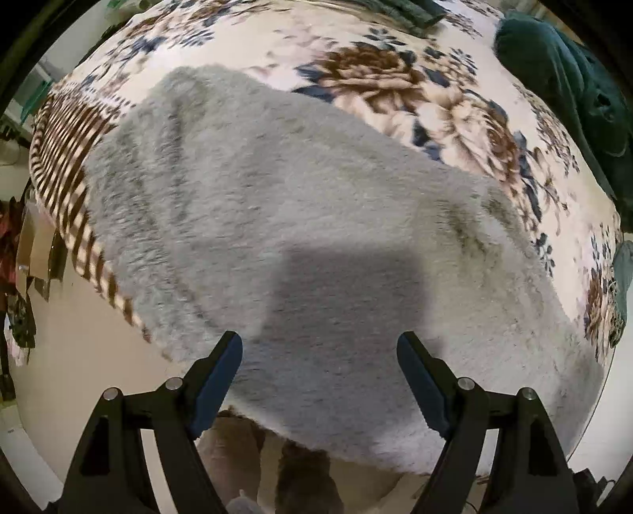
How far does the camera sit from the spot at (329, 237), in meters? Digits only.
0.172

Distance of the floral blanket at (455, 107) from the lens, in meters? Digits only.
0.238

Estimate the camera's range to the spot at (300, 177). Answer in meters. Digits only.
0.173

